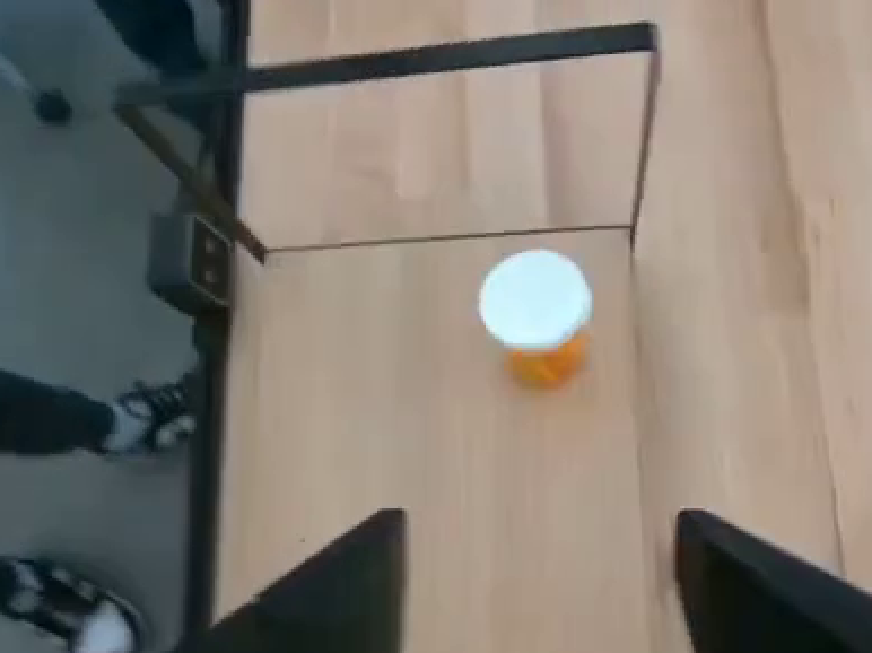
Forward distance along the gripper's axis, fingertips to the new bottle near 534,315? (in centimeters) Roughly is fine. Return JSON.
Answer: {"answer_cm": 20}
